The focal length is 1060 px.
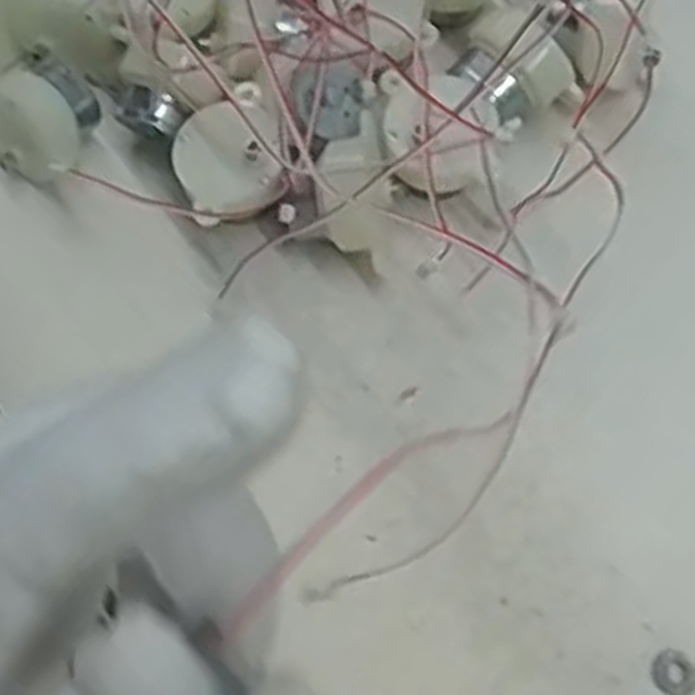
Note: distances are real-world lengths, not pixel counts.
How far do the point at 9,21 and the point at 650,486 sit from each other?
23.2cm

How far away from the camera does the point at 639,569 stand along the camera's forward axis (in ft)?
0.940

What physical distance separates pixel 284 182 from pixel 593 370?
101 mm

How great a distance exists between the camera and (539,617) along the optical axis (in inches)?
11.13

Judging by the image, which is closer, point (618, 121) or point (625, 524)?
point (625, 524)

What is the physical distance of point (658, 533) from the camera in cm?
29.0

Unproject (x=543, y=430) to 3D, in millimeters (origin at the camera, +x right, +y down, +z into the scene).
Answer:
(52, 22, 296)

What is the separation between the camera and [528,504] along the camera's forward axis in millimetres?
291

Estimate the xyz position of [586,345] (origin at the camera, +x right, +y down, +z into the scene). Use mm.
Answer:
(66, -1, 307)

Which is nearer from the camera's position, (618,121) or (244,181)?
(244,181)

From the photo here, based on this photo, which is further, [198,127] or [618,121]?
[618,121]

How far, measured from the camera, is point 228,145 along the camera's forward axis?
29.9 centimetres

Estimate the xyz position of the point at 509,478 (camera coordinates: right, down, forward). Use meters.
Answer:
(0.042, 0.034, 0.292)

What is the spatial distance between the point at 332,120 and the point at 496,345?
0.080 metres

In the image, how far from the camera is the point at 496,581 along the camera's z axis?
0.286 meters

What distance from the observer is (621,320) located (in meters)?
0.311

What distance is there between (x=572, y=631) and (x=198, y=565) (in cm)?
14.8

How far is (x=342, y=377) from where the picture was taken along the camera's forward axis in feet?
0.995

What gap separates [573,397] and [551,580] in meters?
0.050

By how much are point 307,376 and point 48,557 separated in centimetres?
17.1

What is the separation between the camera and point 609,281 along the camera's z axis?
313mm
